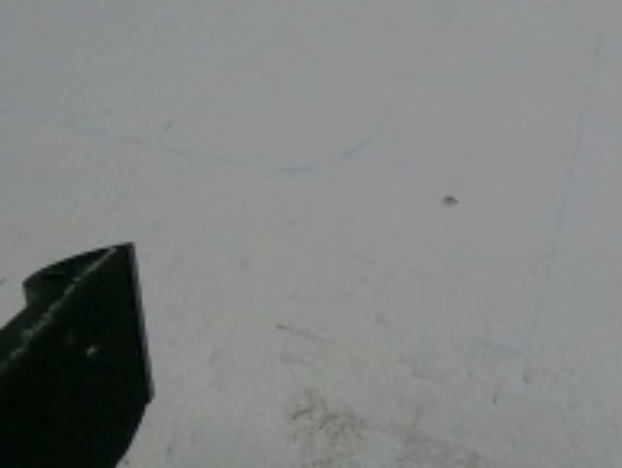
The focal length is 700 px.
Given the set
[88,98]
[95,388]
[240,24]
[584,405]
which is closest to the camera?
[95,388]

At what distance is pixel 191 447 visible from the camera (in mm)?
169

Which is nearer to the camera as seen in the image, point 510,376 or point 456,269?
point 510,376

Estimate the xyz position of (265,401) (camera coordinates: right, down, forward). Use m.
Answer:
(-0.011, 0.042, 0.177)

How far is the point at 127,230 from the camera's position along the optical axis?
22.9 cm

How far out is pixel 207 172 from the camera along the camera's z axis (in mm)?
251

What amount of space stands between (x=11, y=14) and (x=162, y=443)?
275 mm

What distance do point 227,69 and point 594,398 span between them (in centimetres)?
20.8

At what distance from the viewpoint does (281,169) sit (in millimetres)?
250

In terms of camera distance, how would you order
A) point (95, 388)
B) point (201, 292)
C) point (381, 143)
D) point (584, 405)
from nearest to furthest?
1. point (95, 388)
2. point (584, 405)
3. point (201, 292)
4. point (381, 143)

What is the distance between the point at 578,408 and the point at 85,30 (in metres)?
0.284

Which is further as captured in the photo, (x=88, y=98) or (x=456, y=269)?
(x=88, y=98)

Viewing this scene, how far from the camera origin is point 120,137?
0.272 metres

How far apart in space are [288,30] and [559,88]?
0.426ft

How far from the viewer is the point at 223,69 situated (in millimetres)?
308

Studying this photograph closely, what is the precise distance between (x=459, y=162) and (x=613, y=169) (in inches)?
2.15

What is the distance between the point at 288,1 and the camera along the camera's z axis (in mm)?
361

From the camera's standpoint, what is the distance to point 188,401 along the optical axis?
0.586 feet

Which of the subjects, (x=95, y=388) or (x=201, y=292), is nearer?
(x=95, y=388)

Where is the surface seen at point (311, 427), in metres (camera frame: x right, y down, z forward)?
(0.000, 0.047, 0.170)

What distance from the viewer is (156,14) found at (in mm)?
356

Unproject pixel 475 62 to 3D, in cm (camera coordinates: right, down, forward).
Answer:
(7.3, -7.5, 30.3)

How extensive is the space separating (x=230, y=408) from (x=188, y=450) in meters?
0.014
